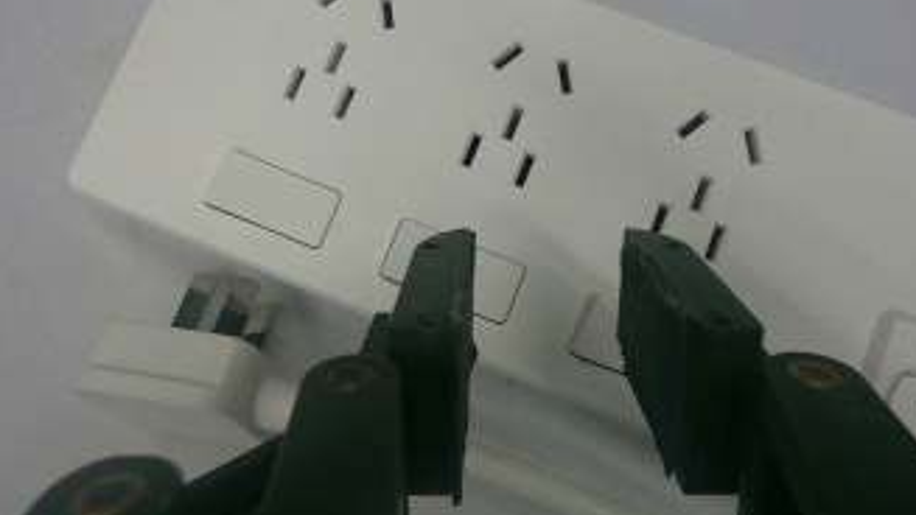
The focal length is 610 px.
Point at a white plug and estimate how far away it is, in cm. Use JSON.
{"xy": [175, 376], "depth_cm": 12.2}
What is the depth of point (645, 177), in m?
0.133
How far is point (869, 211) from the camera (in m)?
0.129
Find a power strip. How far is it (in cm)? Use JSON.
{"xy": [373, 96], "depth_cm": 13.9}
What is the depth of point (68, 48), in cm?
17.1
